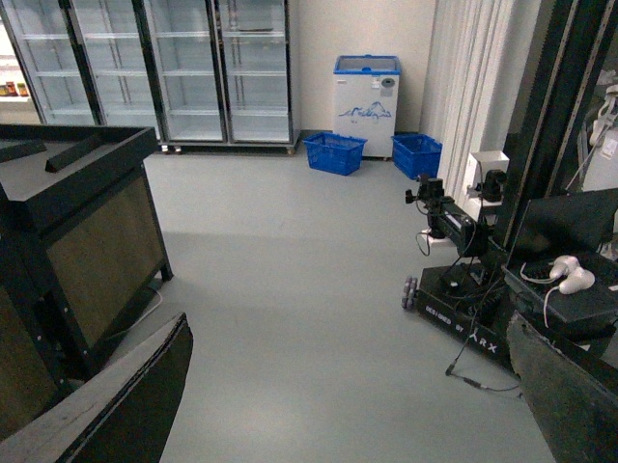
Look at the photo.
distance from camera to the point at (584, 410)	0.075 metres
depth at the point at (174, 394)	0.091 metres
the point at (150, 391) observed depth	0.080 metres
the point at (562, 436) → the point at (174, 394) length	0.086 metres
the point at (584, 410) distance from the point at (182, 379)	0.088 metres
camera depth of the point at (562, 377)	0.080 metres
